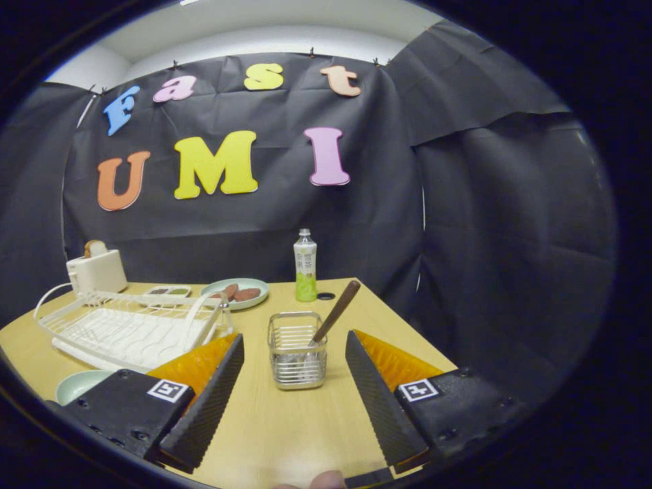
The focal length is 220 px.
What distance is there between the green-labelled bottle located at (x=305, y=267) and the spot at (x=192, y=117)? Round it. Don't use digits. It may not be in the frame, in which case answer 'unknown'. eighty-eight centimetres
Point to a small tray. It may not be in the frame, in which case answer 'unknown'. (x=166, y=291)
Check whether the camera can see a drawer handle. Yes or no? no
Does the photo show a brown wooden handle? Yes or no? yes
